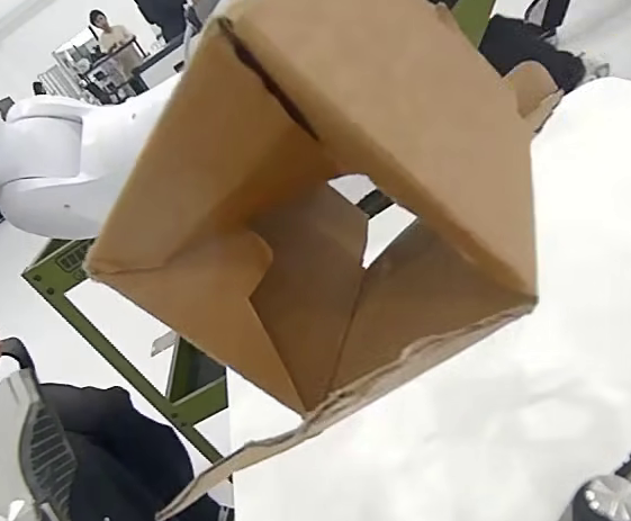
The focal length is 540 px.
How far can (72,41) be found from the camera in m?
5.887

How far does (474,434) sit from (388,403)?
9.4 cm

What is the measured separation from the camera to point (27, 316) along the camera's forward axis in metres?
3.363

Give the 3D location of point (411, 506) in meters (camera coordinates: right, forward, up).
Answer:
(0.067, 0.380, -0.184)

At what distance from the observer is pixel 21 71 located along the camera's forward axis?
19.362 ft

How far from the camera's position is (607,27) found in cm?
269.7

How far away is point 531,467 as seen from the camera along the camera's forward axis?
352mm

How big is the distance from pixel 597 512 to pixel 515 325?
0.418m

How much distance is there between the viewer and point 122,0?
19.468 ft

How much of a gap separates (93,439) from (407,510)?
0.689 m

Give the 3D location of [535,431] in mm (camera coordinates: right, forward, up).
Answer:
(156, 373, -124)

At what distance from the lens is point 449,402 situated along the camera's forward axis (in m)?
0.440

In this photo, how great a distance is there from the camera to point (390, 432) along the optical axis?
448 mm

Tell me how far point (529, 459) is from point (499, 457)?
0.022 metres

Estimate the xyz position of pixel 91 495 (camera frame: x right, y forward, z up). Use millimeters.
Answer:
(-371, 841, -382)

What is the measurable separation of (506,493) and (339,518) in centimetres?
13.6

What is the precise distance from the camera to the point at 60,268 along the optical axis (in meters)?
0.793
